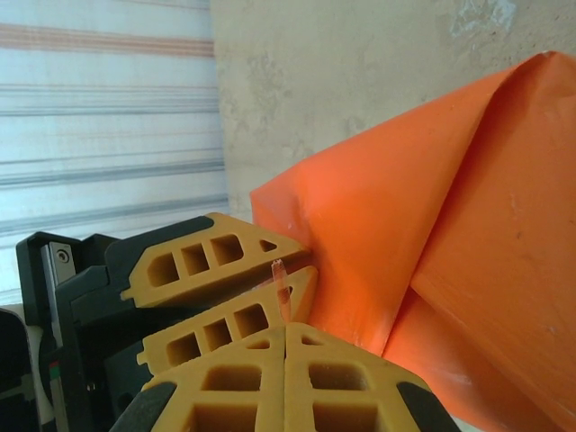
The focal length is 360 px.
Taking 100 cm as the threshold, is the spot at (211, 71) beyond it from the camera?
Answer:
No
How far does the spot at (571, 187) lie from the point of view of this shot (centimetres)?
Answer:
Approximately 5.6 cm.
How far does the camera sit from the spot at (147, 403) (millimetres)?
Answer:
Somewhere near 58 mm.
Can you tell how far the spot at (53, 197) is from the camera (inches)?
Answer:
Roughly 23.7 in.
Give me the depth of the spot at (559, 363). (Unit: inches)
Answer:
2.3 in.
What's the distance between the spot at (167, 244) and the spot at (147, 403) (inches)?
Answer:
My estimate is 3.0 in.
